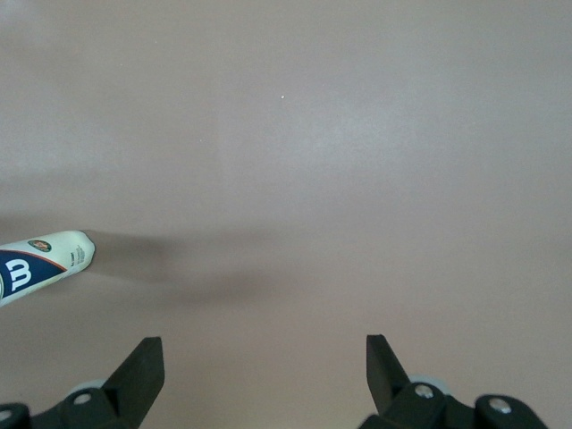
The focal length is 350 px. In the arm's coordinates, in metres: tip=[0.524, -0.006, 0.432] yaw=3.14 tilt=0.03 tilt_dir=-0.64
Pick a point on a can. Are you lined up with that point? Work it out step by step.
Can: pixel (34, 263)
Going straight down, the gripper lands at: (285, 225)
Gap right in the image ~ -0.328 m
Gap up in the image ~ -0.027 m
Image right, in the arm's axes = (cos(yaw), sin(yaw)) = (cos(3.14), sin(3.14)) = (-1.000, 0.002)
Image up, in the arm's axes = (-sin(yaw), cos(yaw)) = (-0.002, -1.000)
Move = gap right * image right + gap up * image up = -0.328 * (-1.000, 0.002) + (-0.027) * (-0.002, -1.000) = (0.328, 0.026) m
New position = tip + move = (0.524, -0.006) + (0.328, 0.026) = (0.852, 0.020) m
Length of the move = sqrt(0.328**2 + 0.026**2) = 0.329 m
Lined up (within 0.02 m)? 0.329 >= 0.02, so no
